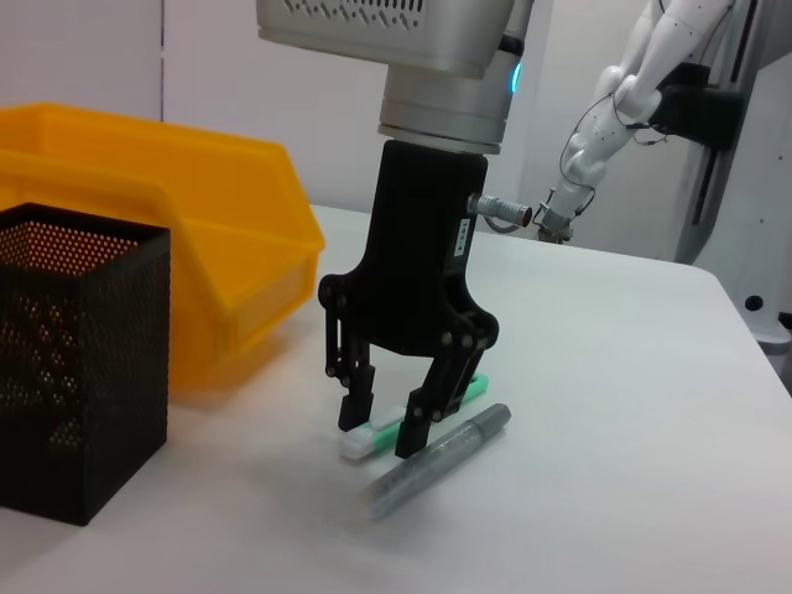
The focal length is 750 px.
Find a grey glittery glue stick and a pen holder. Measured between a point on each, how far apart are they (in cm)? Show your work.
Grey glittery glue stick: at (439, 464), depth ≈ 36.4 cm
Pen holder: at (74, 359), depth ≈ 28.2 cm
Offset in the image plane ≈ 15.2 cm
Depth offset = 36.4 − 28.2 = 8.2 cm
Distance = √(offset in the image plane² + depth offset²) = √(15.2² + 8.2²) = 17.3 cm
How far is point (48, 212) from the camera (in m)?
0.34
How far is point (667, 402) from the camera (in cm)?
47.2
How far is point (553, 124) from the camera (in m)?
2.40
